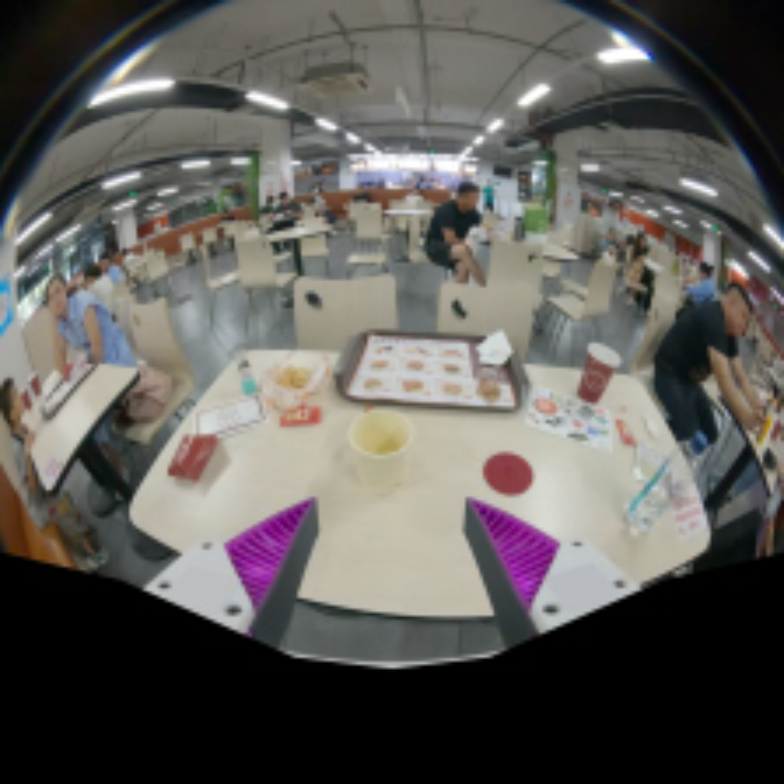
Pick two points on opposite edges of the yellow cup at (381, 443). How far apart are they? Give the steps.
True span ≈ 12.1 cm
Edges: (381, 411), (381, 491)
Span in the image = 491 − 411 = 80 px
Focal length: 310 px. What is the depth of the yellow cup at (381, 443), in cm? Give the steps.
Depth = focal length × true span / span in the image = 310 × 12.1 / 80 = 46.9 cm
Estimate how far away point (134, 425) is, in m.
0.913
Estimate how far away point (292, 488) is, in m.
0.460
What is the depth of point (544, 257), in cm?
178.0
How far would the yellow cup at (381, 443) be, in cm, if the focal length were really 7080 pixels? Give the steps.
Depth = focal length × true span / span in the image = 7080 × 12.1 / 80 = 1070.8 cm
